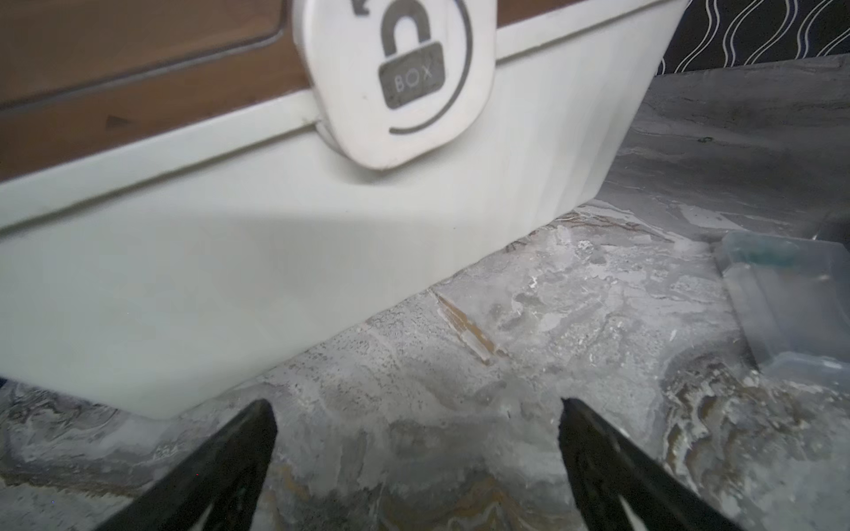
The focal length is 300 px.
Prompt: What tool-frame translation puts the tip on the white latch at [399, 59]? Report lengths in centimetres.
Response: 0.5 cm left, 9.4 cm up and 2.4 cm forward

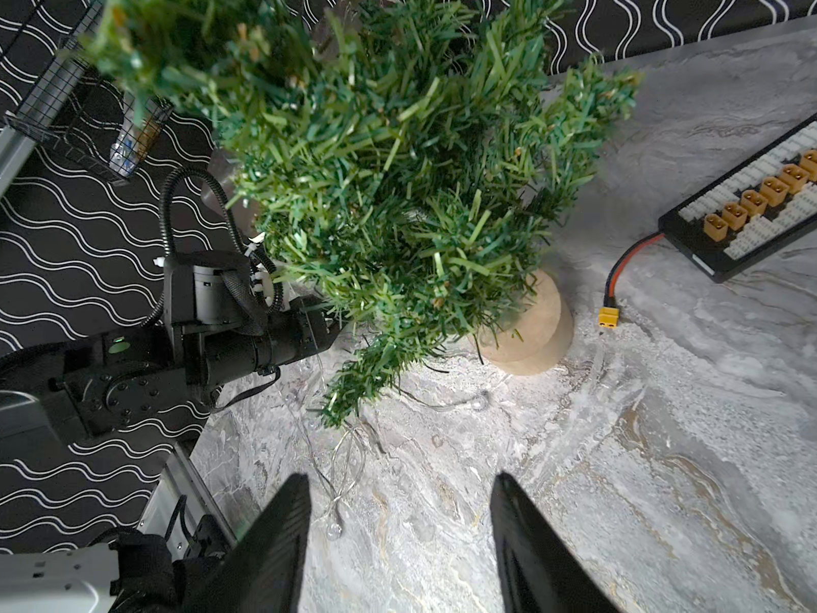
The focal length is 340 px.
Prompt: What tool-frame translation puts the tip on the black connector board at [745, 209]? Report lengths in centimetres.
Response: 26.2 cm right, 2.8 cm up and 20.7 cm forward

